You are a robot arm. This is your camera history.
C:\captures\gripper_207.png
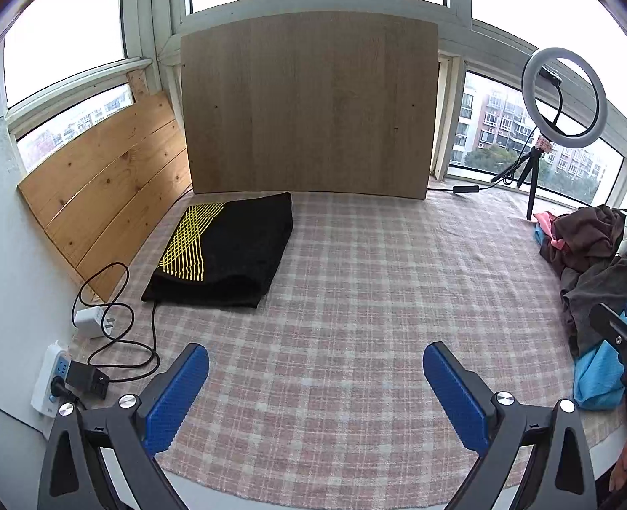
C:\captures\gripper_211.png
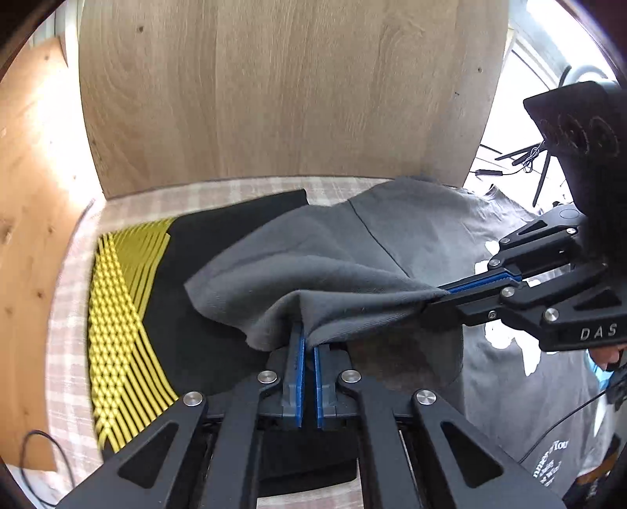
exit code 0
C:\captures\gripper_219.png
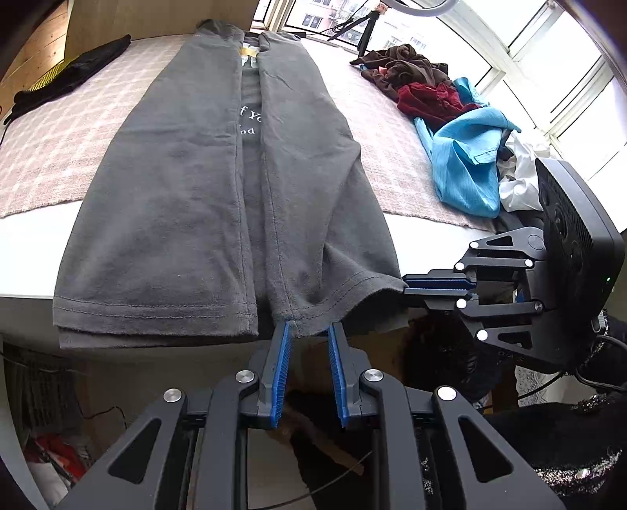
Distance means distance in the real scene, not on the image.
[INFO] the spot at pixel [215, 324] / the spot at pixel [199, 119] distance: 18 centimeters
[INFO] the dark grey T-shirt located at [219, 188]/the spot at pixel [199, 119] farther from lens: the spot at pixel [199, 119]
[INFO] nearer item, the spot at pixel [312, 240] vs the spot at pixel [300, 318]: the spot at pixel [300, 318]
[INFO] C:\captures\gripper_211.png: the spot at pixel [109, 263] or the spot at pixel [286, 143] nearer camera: the spot at pixel [109, 263]
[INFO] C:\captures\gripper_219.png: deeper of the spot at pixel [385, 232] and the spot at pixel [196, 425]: the spot at pixel [385, 232]
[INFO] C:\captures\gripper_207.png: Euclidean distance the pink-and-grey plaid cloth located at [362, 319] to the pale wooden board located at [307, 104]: 42 centimeters
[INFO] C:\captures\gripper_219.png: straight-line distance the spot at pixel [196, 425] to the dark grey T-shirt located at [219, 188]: 15 centimeters
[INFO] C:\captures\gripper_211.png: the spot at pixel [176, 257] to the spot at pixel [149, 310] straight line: 5 centimeters
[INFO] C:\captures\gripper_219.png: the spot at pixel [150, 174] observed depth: 14 centimeters
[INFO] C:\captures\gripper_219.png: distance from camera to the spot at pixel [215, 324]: 13 centimeters
